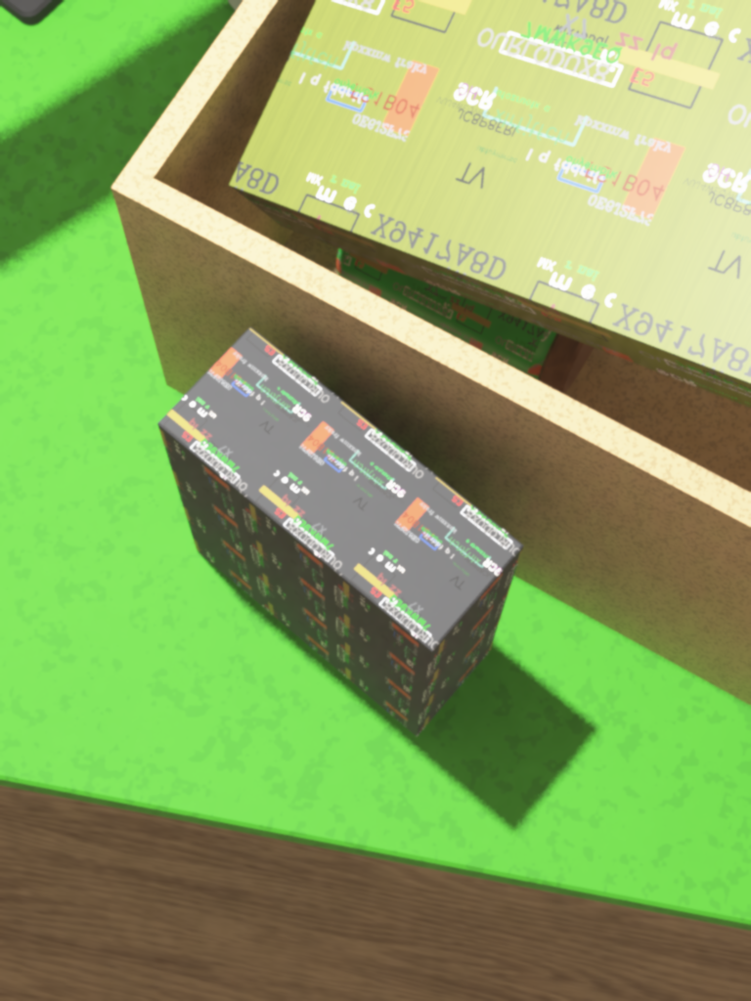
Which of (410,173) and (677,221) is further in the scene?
(410,173)

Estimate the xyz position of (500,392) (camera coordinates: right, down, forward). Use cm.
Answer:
(5.1, -4.5, 69.2)

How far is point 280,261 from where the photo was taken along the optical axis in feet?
2.330

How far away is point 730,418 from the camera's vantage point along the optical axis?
3.027 ft

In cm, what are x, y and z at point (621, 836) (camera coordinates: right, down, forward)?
(12.5, 17.1, 85.2)

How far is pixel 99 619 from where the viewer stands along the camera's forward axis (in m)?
0.886

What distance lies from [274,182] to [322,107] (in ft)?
0.128

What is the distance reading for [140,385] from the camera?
3.047 feet

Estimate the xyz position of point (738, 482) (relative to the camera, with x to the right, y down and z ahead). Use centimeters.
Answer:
(19.7, -1.0, 91.1)

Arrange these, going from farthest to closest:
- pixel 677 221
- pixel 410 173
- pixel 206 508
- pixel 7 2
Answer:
1. pixel 7 2
2. pixel 206 508
3. pixel 410 173
4. pixel 677 221

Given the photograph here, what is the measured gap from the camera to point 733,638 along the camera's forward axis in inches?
31.48

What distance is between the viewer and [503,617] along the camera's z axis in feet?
2.914

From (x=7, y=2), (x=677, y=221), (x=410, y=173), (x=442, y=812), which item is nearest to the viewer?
(x=677, y=221)

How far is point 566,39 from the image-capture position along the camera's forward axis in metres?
0.699

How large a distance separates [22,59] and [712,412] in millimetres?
455

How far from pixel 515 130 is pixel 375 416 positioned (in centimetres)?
16.0

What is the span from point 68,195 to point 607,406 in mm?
332

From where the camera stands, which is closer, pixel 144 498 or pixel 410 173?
pixel 410 173

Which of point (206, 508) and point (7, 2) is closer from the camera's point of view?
point (206, 508)

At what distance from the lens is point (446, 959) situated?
1508 millimetres

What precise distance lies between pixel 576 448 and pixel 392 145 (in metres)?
0.153

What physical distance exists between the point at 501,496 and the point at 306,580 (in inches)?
4.23

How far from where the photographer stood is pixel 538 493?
0.768 metres
